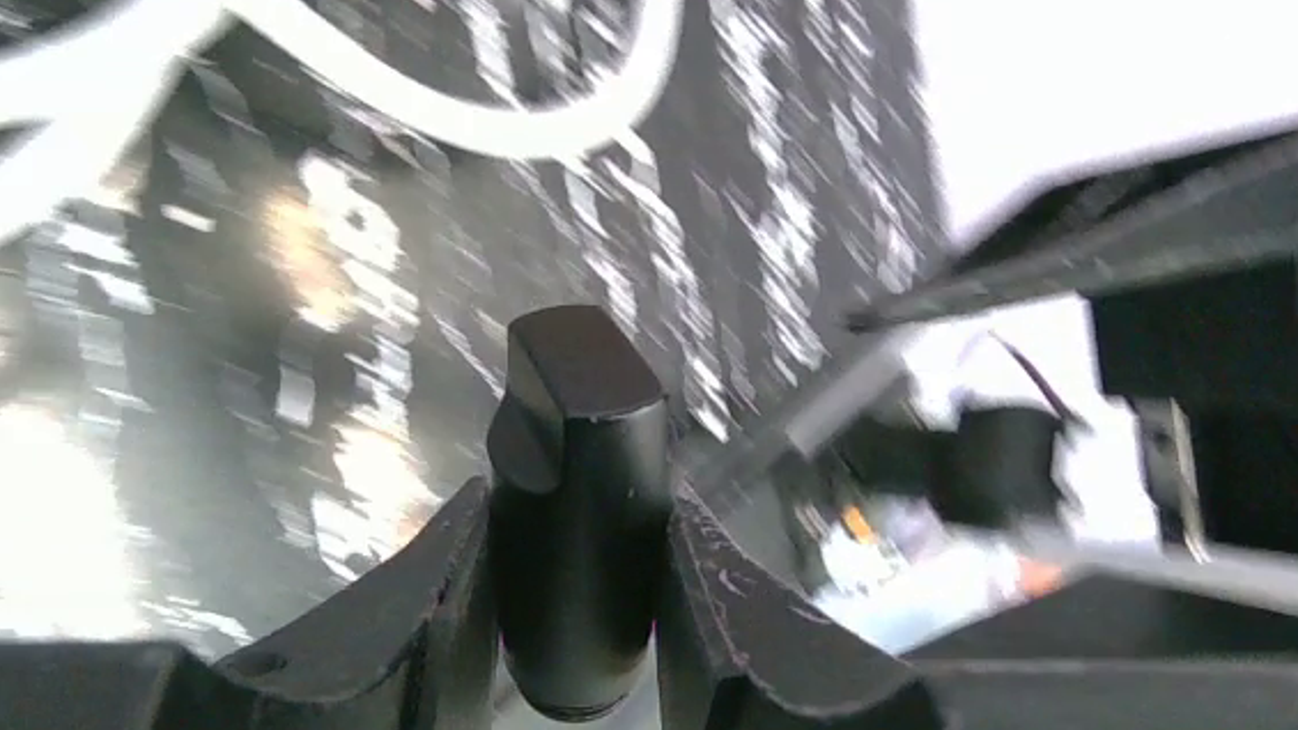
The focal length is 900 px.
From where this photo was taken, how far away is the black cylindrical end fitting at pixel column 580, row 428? approximately 4.0 inches
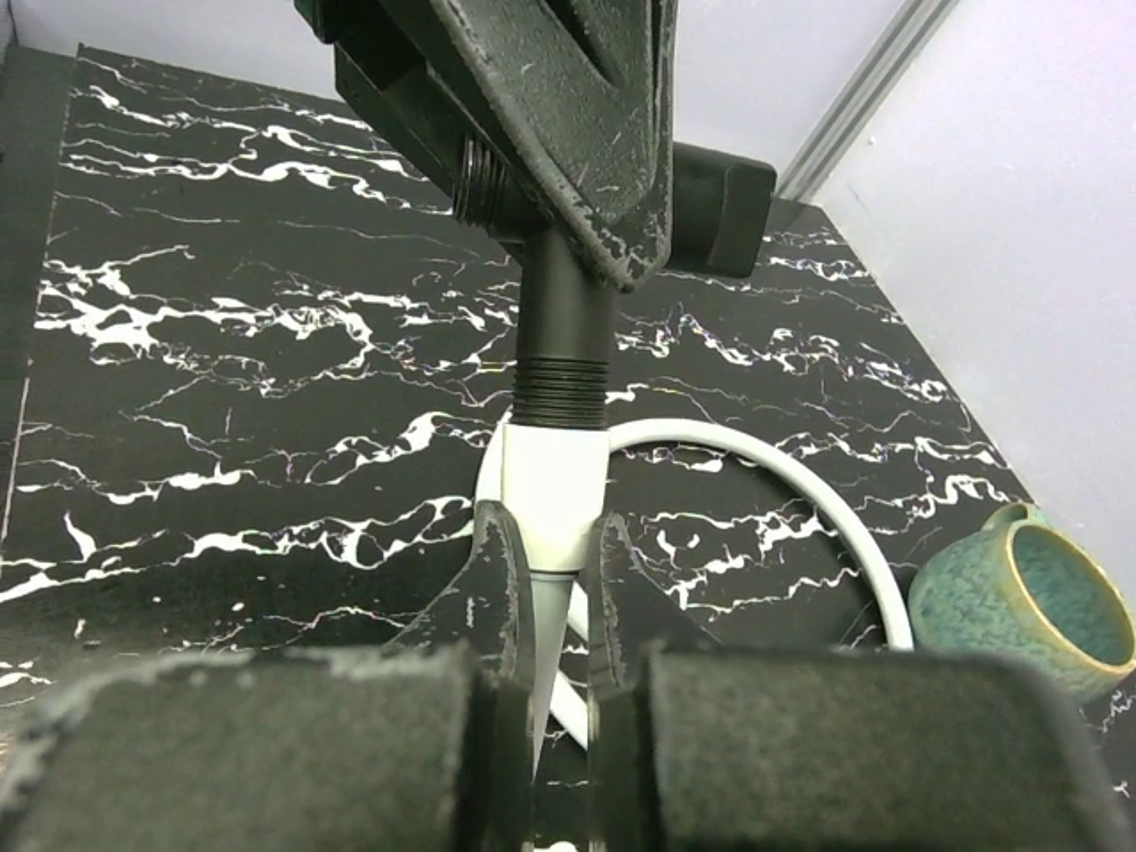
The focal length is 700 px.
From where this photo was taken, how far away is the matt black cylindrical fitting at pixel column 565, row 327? approximately 5.2 inches
